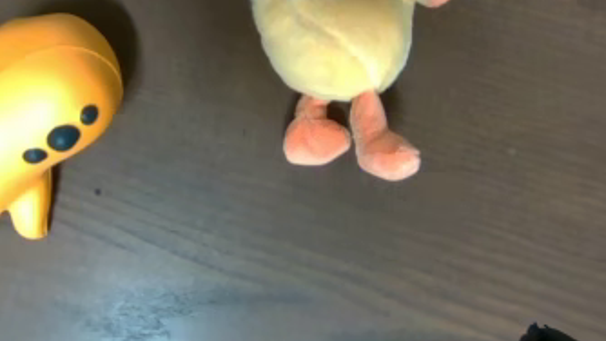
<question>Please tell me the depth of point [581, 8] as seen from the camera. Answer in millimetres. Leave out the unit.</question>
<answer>320</answer>
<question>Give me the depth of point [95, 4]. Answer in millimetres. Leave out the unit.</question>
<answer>287</answer>
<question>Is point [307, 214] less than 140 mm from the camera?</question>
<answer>no</answer>
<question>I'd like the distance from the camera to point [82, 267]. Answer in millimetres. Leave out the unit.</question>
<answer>293</answer>
